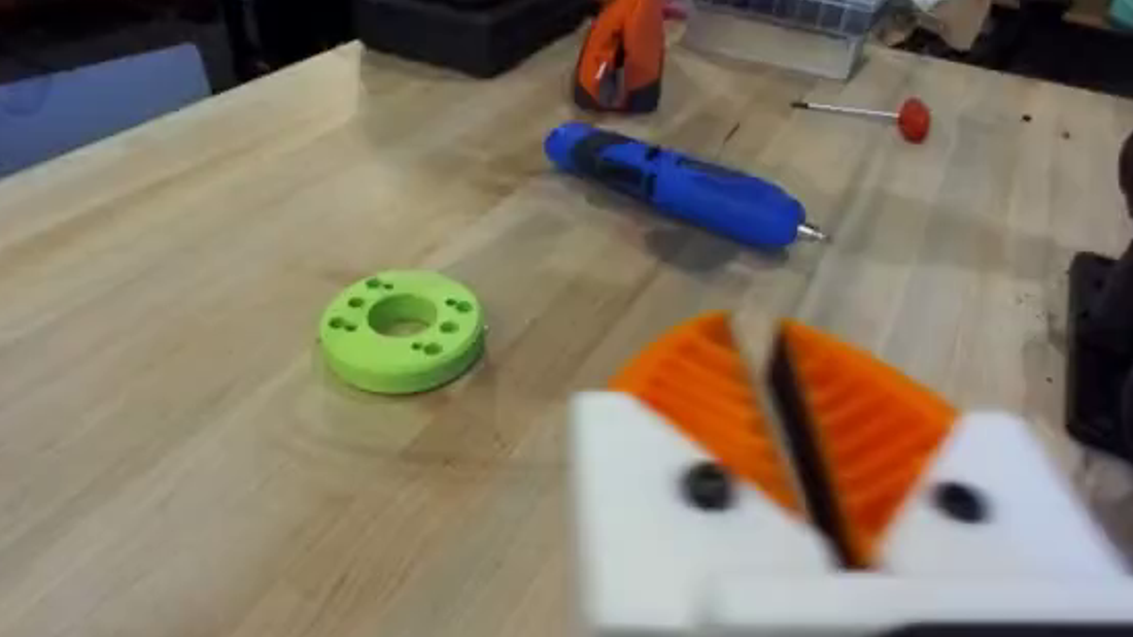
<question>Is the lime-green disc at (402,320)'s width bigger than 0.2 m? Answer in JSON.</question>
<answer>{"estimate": false}</answer>
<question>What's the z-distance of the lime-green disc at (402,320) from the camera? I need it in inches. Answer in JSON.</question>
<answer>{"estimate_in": 17.3}</answer>
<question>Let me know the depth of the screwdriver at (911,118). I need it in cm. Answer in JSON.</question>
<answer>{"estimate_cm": 68.1}</answer>
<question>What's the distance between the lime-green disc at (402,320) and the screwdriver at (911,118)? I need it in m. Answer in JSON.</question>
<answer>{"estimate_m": 0.508}</answer>
